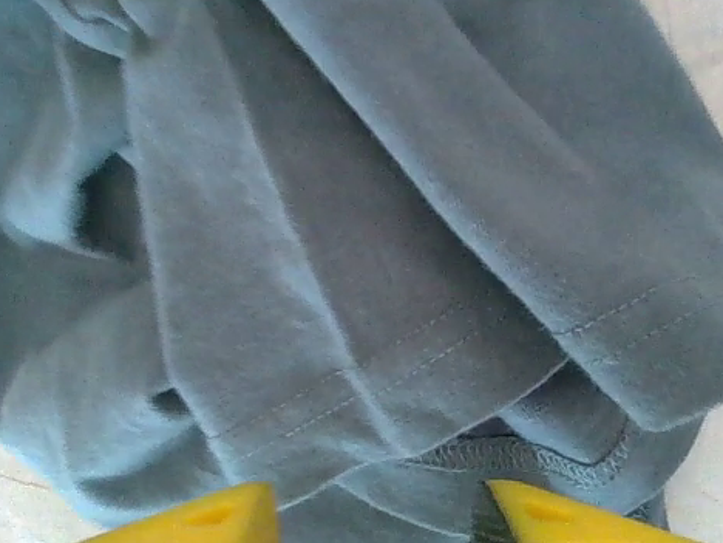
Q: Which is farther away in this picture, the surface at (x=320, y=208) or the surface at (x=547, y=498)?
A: the surface at (x=320, y=208)
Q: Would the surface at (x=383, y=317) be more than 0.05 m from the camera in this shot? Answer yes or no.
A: yes
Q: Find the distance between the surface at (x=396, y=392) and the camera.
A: 0.119 m
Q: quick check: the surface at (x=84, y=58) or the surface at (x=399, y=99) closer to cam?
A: the surface at (x=399, y=99)
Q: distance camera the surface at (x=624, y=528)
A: 0.072 m
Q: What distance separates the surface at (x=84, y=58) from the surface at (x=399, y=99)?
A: 0.092 m
